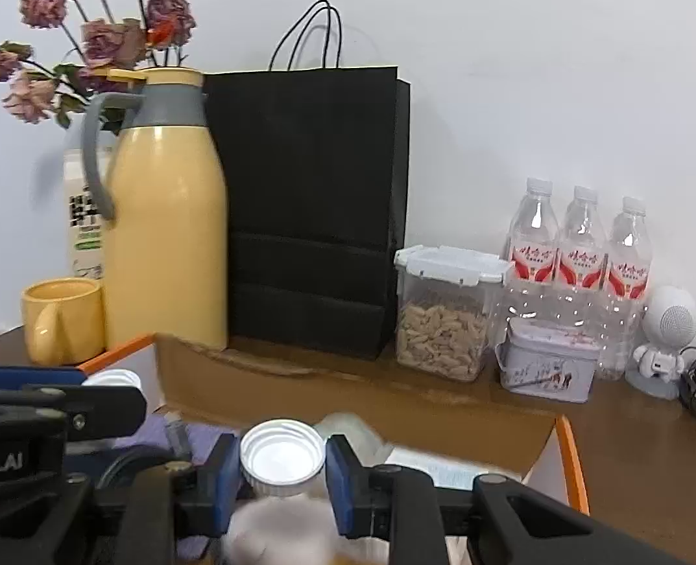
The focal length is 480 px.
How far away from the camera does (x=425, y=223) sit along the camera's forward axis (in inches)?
24.32

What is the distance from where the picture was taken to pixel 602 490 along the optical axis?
1.064 ft

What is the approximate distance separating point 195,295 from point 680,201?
605 millimetres

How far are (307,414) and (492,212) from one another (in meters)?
0.375

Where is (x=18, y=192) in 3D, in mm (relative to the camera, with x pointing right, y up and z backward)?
(-650, 200, -795)

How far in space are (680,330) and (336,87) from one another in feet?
1.613

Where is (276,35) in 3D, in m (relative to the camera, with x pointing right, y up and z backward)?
(-0.089, 0.348, -0.609)

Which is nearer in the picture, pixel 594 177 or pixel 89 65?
pixel 89 65

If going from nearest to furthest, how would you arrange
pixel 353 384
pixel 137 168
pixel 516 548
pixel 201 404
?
1. pixel 516 548
2. pixel 353 384
3. pixel 201 404
4. pixel 137 168

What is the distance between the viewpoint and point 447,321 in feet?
1.631

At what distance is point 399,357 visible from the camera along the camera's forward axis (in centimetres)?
53.2

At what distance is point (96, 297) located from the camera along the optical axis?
466 mm

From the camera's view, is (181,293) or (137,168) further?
(181,293)

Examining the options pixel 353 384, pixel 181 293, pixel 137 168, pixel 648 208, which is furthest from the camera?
pixel 648 208

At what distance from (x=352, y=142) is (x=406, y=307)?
18.6cm

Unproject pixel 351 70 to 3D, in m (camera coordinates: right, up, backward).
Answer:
(0.010, 0.229, -0.486)

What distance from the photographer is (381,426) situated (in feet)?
1.086

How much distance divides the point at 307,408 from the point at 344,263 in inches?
8.79

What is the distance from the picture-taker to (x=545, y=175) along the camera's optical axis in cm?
56.2

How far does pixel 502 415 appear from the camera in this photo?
304 mm

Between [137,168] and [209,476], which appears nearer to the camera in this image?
[209,476]

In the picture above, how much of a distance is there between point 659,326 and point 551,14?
40.4 cm

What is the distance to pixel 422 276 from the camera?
0.489m
